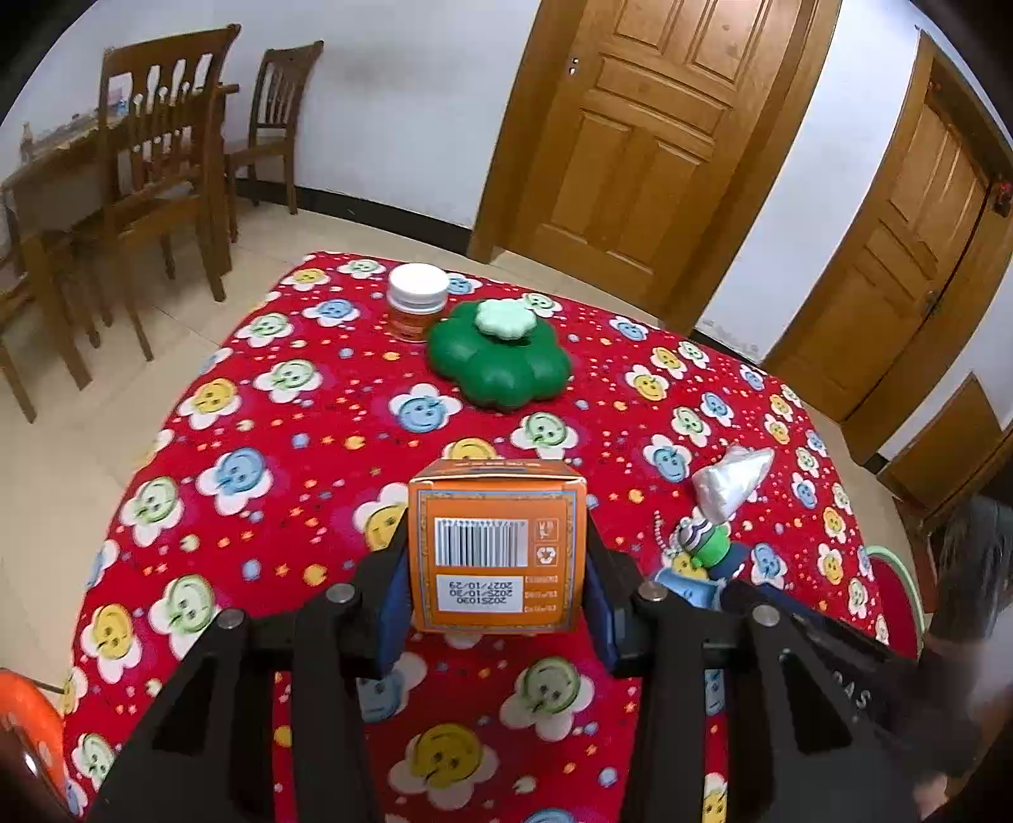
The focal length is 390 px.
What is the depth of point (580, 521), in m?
0.089
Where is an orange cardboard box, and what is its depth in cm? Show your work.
Pixel: (497, 530)
Opposite edges: (408, 546), (584, 546)
Span in pixels = 584 - 408 = 176 px
Actual span ~ 4.2 cm
Depth = focal length * actual span / span in pixels = 390 * 4.2 / 176 = 9.3 cm
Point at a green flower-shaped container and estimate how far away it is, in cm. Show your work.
Pixel: (497, 373)
Opposite edges: (428, 339), (568, 378)
Span in pixels = sqrt((568 - 428)**2 + (378 - 339)**2) = 145 px
Actual span ~ 9.2 cm
Depth = focal length * actual span / span in pixels = 390 * 9.2 / 145 = 24.7 cm
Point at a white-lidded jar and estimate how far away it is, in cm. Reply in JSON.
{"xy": [416, 287], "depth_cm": 23.4}
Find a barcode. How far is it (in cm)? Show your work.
Pixel: (466, 541)
Opposite edges: (435, 541), (527, 544)
Span in pixels = sqrt((527 - 435)**2 + (544 - 541)**2) = 92 px
Actual span ~ 2.2 cm
Depth = focal length * actual span / span in pixels = 390 * 2.2 / 92 = 9.3 cm
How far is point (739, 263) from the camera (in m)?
1.165
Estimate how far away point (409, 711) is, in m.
0.117
